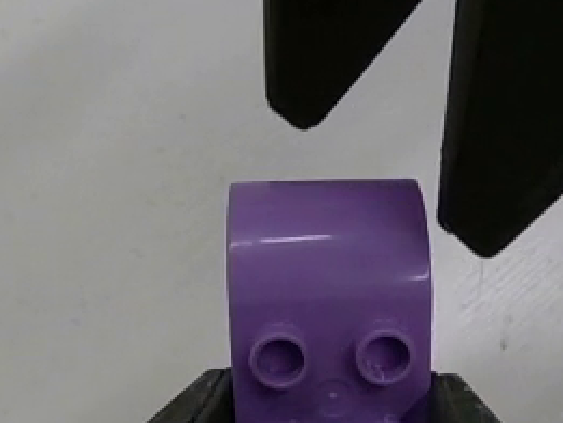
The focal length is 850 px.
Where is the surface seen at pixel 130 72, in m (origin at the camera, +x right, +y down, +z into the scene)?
(-0.076, -0.070, 0.450)

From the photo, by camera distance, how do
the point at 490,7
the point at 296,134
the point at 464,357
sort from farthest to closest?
the point at 296,134
the point at 464,357
the point at 490,7

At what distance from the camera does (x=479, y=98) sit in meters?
0.113

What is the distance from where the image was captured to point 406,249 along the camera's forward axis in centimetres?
12.9

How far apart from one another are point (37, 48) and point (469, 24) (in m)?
0.393

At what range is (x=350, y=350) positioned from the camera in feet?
0.423

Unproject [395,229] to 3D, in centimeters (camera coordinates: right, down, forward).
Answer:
(1.8, 0.3, 13.0)

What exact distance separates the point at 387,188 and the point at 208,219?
0.868 ft

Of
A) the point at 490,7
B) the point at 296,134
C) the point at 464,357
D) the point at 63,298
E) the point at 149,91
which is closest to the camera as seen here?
the point at 490,7

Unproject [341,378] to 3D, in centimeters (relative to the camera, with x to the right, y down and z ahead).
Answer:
(1.0, 2.6, 13.0)

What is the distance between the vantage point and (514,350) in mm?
338

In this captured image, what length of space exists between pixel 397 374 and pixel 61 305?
28.5cm

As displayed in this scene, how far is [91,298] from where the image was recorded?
38.5 centimetres

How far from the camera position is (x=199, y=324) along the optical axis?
14.52 inches

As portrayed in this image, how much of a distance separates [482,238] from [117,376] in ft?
0.882

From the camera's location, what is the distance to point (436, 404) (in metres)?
0.124

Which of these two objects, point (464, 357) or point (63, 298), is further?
point (63, 298)

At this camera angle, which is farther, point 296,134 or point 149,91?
point 149,91

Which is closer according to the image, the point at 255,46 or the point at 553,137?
the point at 553,137

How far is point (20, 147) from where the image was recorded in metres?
0.436

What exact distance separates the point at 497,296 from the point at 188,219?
0.476 ft

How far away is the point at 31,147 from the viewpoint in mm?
435

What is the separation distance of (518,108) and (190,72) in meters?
0.342
